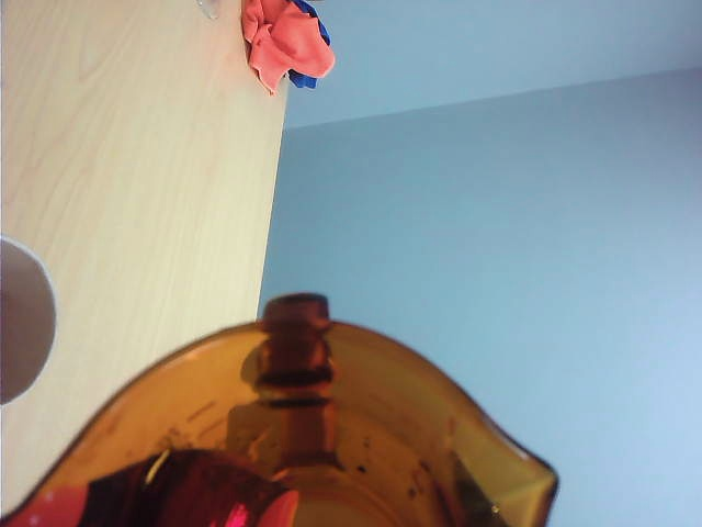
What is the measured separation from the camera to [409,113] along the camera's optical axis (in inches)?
94.04

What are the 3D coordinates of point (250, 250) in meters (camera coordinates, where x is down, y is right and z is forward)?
(-0.016, -0.150, 0.703)

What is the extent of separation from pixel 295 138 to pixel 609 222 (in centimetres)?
144.7

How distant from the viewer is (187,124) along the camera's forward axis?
1.857 feet

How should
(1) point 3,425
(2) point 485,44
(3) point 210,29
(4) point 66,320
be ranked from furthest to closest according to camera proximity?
(2) point 485,44 > (3) point 210,29 > (4) point 66,320 > (1) point 3,425

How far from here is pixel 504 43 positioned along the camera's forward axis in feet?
6.837

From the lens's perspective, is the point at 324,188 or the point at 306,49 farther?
the point at 324,188

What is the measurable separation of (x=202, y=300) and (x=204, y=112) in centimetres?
23.0

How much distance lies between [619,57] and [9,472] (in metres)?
2.500

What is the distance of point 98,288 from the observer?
0.408 metres

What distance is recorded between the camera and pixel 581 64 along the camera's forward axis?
86.08 inches

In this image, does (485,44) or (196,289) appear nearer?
(196,289)

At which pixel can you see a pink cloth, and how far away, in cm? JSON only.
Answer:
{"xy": [286, 45], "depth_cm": 78.4}

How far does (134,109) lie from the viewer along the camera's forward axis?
47.4 cm

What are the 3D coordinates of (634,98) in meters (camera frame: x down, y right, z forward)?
(-0.712, 1.207, 2.183)

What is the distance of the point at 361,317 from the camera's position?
1876mm

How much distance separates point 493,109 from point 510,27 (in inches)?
14.69

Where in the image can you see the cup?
(199, 495)

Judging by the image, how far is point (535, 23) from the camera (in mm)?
2008
